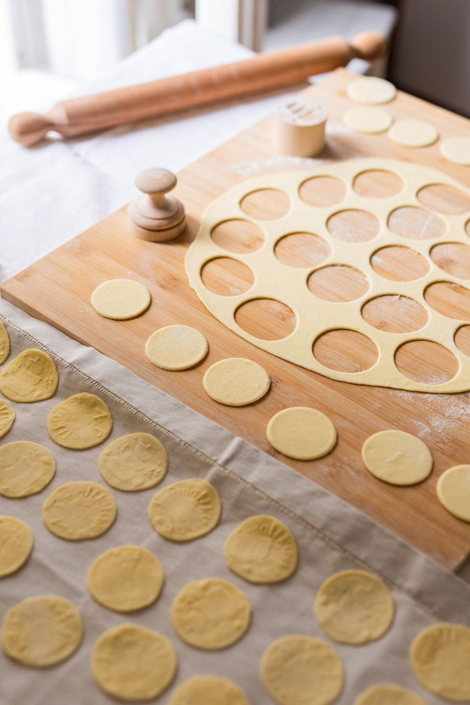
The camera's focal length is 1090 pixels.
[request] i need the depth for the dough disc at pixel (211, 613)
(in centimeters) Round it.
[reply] about 78 cm
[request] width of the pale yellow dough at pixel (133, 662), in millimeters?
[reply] about 59 mm
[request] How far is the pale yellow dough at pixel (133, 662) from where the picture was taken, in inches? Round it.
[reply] about 30 in
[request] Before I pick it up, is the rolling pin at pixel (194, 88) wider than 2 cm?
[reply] yep
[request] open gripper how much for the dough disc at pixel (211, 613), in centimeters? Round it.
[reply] about 6 cm
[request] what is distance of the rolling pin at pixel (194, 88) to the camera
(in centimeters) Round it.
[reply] about 124 cm
